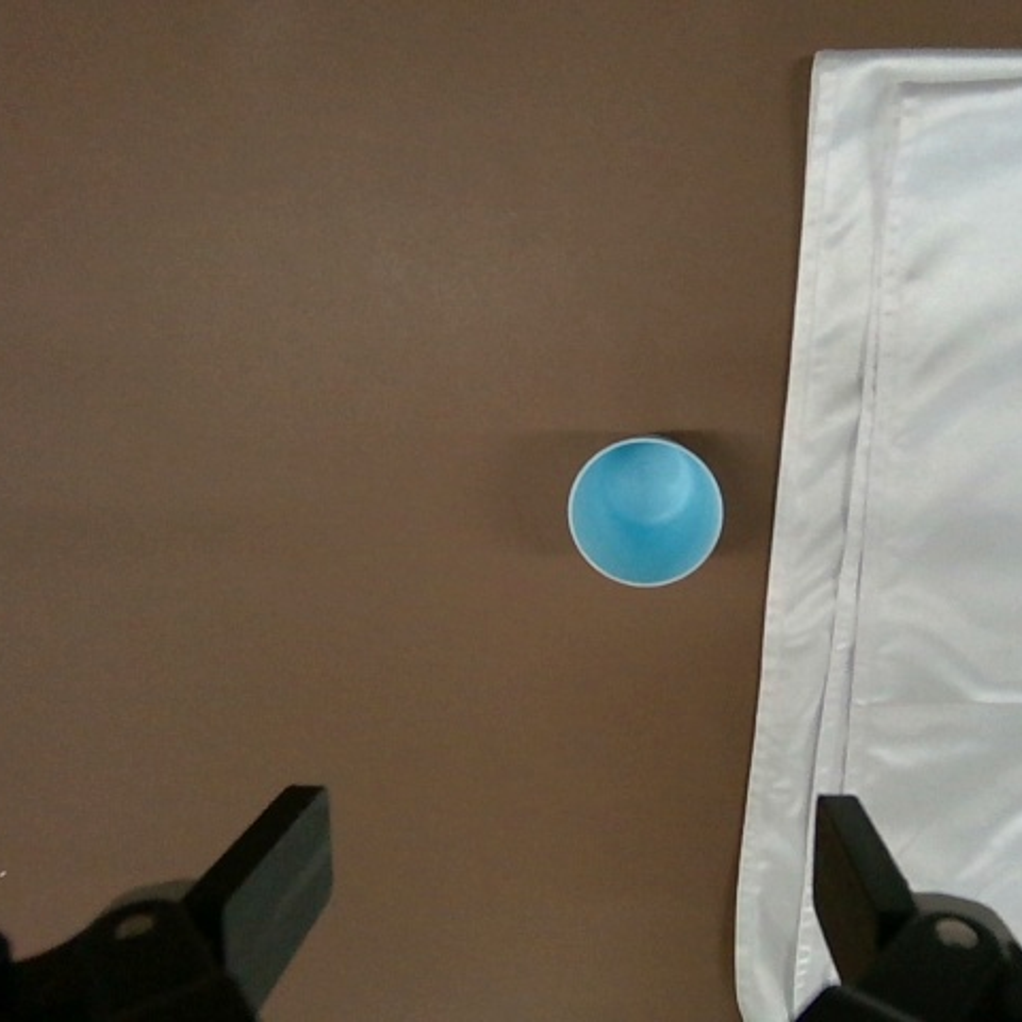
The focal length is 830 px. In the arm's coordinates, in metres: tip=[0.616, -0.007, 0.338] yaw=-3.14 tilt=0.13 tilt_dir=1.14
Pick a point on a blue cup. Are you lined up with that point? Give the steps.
Blue cup: at (646, 505)
Spot straight below the gripper: (640, 506)
Offset right in the picture ≈ 0.004 m
Offset up in the picture ≈ 0.000 m
Picture right, in the arm's axes = (cos(yaw), sin(yaw)) = (cos(-3.14), sin(-3.14)) = (-1.000, -0.002)
Picture up, in the arm's axes = (-sin(yaw), cos(yaw)) = (0.002, -1.000)
Move = offset right * picture right + offset up * picture up = 0.004 * (-1.000, -0.002) + 0.000 * (0.002, -1.000) = (-0.004, 0.000) m
Goal = tip + move = (0.616, -0.007) + (-0.004, 0.000) = (0.612, -0.007) m
Distance to move = sqrt((-0.004)^2 + 0.000^2) = 0.004 m
Lined up (within 0.02 m)? 0.004 < 0.02, so yes
